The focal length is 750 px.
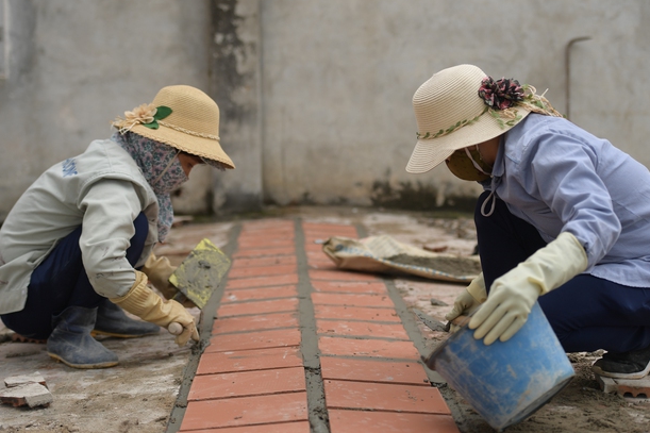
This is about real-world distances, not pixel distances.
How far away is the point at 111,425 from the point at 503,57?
4.69 m

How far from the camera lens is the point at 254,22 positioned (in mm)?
5719

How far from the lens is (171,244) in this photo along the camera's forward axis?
193 inches

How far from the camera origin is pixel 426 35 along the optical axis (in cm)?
592

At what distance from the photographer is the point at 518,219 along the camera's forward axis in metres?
2.50

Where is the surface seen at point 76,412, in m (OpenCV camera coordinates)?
(-0.74, 0.58, 2.23)

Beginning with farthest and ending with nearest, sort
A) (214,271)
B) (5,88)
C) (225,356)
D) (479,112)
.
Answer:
1. (5,88)
2. (214,271)
3. (225,356)
4. (479,112)

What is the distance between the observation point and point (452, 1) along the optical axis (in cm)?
587

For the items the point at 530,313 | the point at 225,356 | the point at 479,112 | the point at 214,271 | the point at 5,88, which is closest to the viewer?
the point at 530,313

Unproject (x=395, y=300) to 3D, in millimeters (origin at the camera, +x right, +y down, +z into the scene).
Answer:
(321, 384, 3425)

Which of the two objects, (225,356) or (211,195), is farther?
(211,195)

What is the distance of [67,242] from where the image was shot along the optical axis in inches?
106

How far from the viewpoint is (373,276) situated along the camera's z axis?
3.93 metres

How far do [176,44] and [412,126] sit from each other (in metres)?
1.95

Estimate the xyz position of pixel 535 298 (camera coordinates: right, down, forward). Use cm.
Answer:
(51, 20, 180)

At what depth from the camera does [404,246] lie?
4.13m

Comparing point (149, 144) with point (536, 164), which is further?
point (149, 144)

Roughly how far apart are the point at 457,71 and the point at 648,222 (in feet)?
2.36

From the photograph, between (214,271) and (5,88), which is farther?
(5,88)

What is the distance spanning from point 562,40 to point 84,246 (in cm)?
456

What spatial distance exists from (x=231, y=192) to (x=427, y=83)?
3717mm

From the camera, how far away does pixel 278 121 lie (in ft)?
19.7

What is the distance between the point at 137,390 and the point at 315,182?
3.82 m
